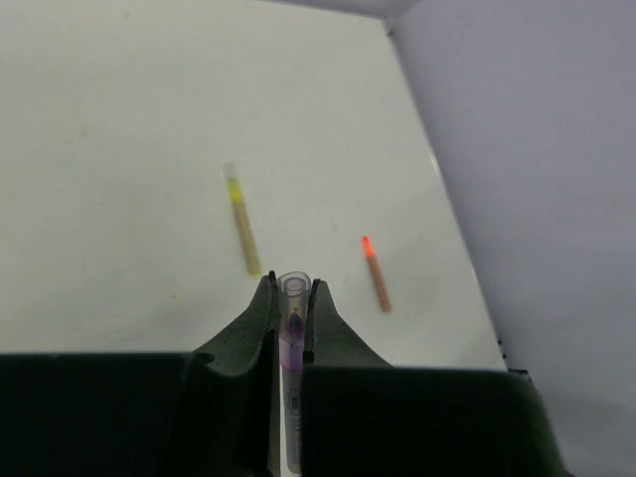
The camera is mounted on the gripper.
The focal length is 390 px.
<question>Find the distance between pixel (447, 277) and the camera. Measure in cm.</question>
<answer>63 centimetres.</answer>
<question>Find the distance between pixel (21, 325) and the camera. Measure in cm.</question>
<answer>26 centimetres.</answer>
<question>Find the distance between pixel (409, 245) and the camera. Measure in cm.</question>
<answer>57 centimetres.</answer>
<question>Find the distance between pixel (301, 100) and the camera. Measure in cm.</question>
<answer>48 centimetres.</answer>
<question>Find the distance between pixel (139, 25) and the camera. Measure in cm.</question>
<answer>36 centimetres.</answer>
